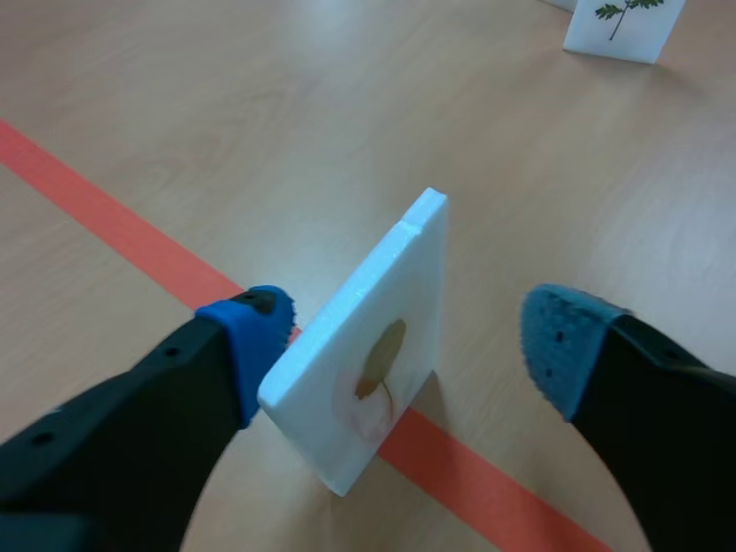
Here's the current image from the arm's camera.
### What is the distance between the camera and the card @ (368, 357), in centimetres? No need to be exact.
10 cm.

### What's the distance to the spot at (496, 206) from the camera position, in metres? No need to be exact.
0.20 m.

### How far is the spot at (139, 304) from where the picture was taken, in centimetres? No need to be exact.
17 cm.

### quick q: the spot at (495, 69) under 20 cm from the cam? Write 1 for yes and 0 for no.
0

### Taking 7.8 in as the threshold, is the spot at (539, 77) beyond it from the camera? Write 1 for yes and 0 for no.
1

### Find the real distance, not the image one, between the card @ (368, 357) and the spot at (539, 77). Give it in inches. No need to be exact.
9 in.

